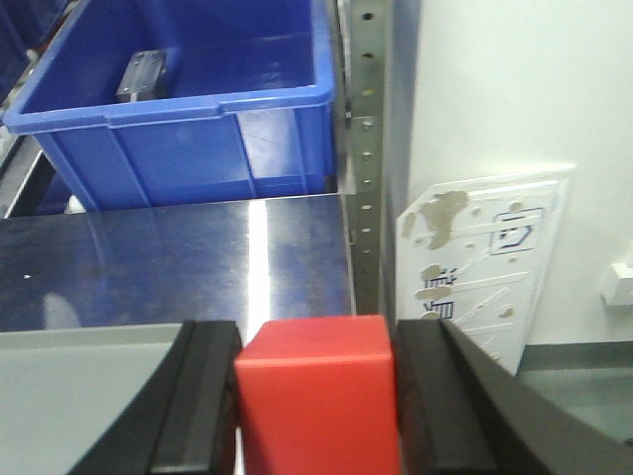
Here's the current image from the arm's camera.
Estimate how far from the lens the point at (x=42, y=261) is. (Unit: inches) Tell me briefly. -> The point at (x=42, y=261) appears at a camera distance of 20.9 in.
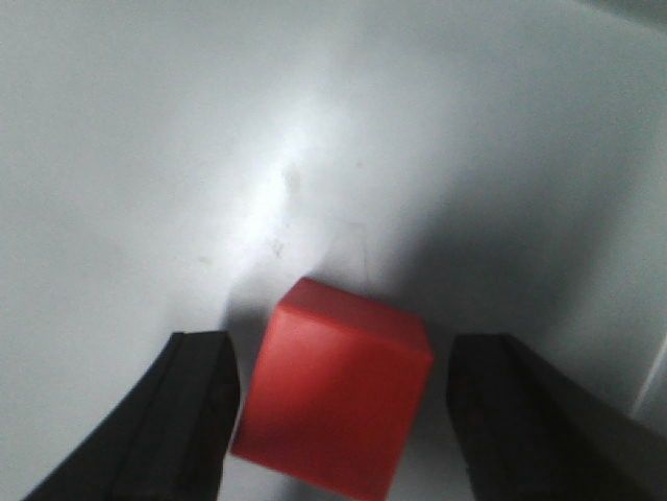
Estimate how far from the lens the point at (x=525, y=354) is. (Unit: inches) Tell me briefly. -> The point at (x=525, y=354) appears at a camera distance of 4.1 in.
